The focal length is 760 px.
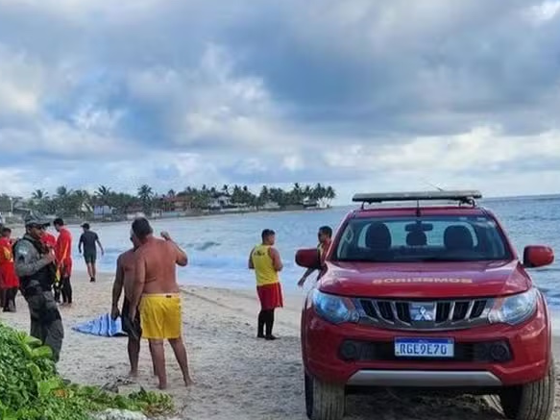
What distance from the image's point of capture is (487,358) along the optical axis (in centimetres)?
551

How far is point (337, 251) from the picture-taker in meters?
6.87

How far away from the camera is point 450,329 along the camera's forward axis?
5524mm

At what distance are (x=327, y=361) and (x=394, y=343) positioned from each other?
0.52 meters

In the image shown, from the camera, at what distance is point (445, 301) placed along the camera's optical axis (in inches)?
219

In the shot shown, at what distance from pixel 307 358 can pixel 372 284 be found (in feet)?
2.51

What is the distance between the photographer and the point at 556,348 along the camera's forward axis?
1161 centimetres

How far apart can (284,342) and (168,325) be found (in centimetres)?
370

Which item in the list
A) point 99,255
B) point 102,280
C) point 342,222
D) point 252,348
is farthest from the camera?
point 99,255

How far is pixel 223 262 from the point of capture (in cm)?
3576

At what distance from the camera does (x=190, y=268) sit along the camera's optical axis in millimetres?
33295

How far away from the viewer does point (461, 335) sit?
5.50 metres

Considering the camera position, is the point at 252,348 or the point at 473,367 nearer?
the point at 473,367

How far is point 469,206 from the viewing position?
7315mm

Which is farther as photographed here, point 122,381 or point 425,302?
point 122,381

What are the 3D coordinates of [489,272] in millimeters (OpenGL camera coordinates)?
(1591, -477, -5940)

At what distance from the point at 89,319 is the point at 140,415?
7.83m

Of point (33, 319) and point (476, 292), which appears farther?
point (33, 319)

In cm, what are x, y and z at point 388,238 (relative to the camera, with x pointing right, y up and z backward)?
(97, -26, -690)

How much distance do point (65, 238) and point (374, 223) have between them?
8030mm

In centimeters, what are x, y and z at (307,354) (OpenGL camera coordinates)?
(21, -111, -585)

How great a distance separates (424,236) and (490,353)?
5.36 ft

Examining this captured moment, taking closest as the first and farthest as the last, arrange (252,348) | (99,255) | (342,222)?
(342,222), (252,348), (99,255)
